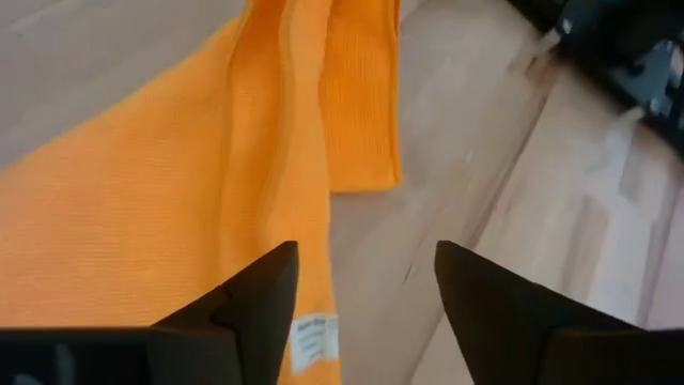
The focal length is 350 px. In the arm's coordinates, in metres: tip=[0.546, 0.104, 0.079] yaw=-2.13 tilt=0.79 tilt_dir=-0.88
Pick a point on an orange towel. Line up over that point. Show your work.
Orange towel: at (157, 197)
Spot straight below the gripper: (309, 286)
Error right in the image ≈ -0.080 m
Error up in the image ≈ 0.039 m
Image right, in the arm's axes = (cos(yaw), sin(yaw)) = (cos(-2.13), sin(-2.13)) = (-0.531, -0.848)
Image up, in the arm's axes = (-sin(yaw), cos(yaw)) = (0.848, -0.531)
Move = error right * image right + error up * image up = -0.080 * (-0.531, -0.848) + 0.039 * (0.848, -0.531) = (0.076, 0.047) m
New position = tip + move = (0.546, 0.104) + (0.076, 0.047) = (0.622, 0.151) m
Distance to move = sqrt(0.076^2 + 0.047^2) = 0.089 m
Lined up already (within 0.02 m)? 0.089 >= 0.02, so no
